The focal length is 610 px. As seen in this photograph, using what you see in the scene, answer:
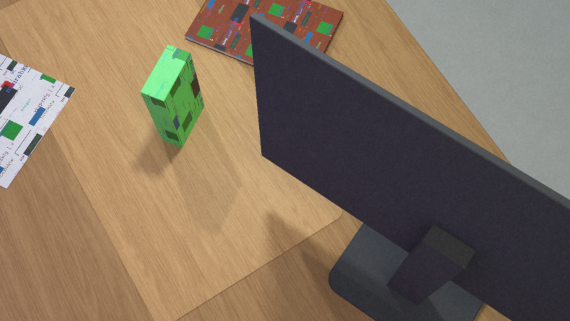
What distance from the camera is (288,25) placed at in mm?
1123

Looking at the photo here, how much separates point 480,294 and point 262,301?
32.9cm

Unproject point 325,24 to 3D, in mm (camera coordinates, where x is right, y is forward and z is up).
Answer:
(74, 1123, 249)

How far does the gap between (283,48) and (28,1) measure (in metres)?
0.772

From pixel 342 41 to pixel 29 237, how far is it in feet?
2.103

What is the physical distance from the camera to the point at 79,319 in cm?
93.9

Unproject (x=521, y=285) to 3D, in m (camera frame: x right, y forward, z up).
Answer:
(0.270, 0.699, -0.143)

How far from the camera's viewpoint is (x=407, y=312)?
36.79 inches

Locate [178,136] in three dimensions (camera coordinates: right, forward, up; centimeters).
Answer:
(-17.5, 100.1, 4.0)

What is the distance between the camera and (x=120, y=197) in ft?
3.317

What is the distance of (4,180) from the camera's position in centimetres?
102.2

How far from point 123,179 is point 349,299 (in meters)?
0.421

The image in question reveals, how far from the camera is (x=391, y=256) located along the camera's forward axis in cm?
96.7

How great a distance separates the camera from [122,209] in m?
1.004

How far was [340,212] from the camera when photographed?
1.002 m

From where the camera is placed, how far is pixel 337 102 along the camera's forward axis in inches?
24.11

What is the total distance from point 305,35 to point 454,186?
0.586m
